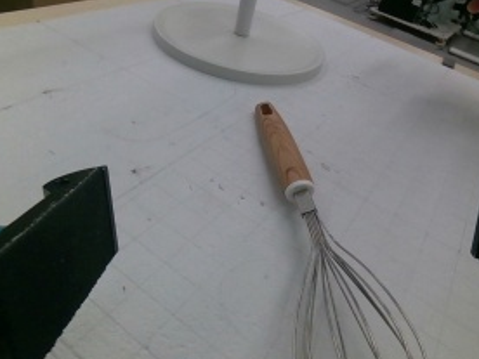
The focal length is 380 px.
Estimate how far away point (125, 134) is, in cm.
28.1
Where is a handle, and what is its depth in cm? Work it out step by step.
Location: (278, 141)
Endpoints: (268, 155), (295, 143)
Size in the image = √((295 - 268)² + (155 - 143)²) = 30 px
True size ≈ 2.2 cm
Distance = focal length · true size / size in the image = 380 · 2.2 / 30 = 27.9 cm
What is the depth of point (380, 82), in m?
0.467
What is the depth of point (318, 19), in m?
0.612
